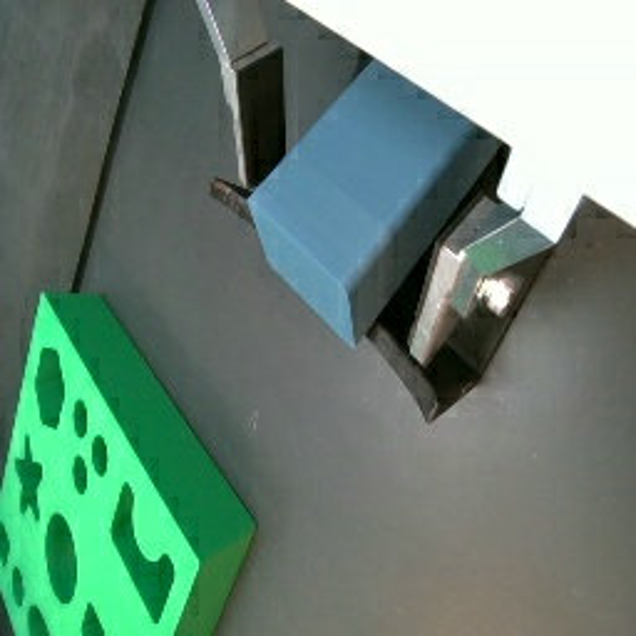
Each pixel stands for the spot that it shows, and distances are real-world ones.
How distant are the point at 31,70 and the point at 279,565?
1.141 ft

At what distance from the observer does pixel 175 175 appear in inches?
12.00

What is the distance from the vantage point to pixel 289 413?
244 millimetres

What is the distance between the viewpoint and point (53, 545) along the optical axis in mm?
325

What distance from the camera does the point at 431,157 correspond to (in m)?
0.134

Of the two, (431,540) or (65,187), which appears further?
(65,187)

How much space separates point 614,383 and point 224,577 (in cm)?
23.0

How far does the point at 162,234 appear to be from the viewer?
313mm

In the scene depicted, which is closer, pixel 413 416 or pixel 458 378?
pixel 458 378

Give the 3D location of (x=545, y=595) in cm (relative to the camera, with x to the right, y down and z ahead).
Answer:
(10.3, 9.0, 16.9)

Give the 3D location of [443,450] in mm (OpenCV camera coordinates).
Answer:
(66, 49, 193)

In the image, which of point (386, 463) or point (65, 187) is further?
point (65, 187)

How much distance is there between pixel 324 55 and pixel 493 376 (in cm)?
16.5

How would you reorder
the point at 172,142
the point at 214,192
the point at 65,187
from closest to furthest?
the point at 214,192, the point at 172,142, the point at 65,187

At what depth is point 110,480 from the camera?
0.266m

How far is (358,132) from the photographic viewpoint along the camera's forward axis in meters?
0.143

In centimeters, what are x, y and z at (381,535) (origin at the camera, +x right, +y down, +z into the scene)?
(3.9, 8.8, 21.1)

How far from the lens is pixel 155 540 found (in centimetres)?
23.9

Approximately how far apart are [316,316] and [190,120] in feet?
0.524

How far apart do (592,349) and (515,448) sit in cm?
4.5

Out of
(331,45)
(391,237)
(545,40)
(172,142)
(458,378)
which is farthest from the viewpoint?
(172,142)

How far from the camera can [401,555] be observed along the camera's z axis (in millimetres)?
205

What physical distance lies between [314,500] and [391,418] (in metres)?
0.065
